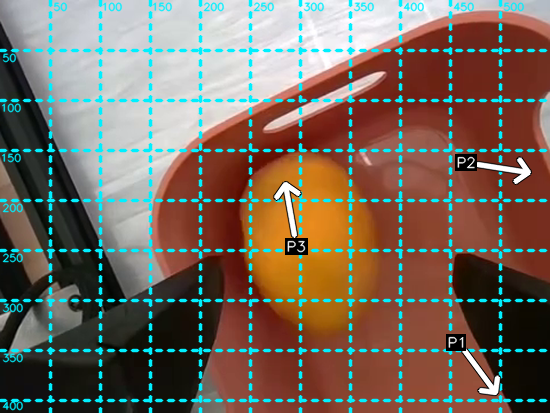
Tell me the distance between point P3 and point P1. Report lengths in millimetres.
160
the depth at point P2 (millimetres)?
139
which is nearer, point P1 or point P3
point P3
